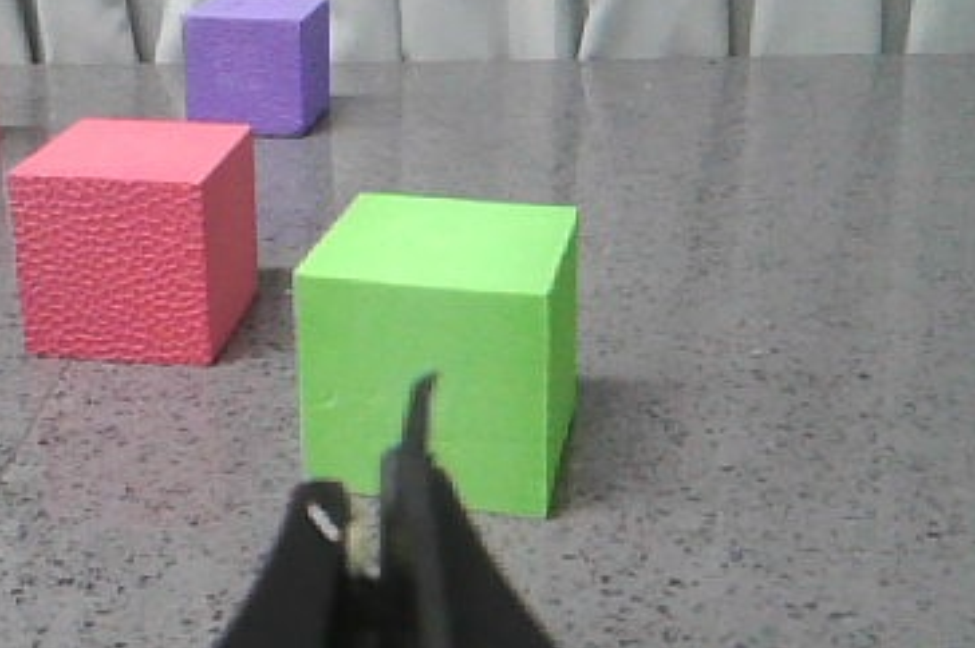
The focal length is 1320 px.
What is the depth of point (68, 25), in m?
0.777
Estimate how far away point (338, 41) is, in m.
0.778
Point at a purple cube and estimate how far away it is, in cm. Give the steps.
Position in the image: (255, 44)
Opposite edges: (186, 62), (328, 62)
Apparent size = 328 - 186 = 142 px
Physical size ≈ 7.1 cm
Depth = focal length × physical size / apparent size = 1320 × 7.1 / 142 = 66.0 cm
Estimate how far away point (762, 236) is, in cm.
49.4
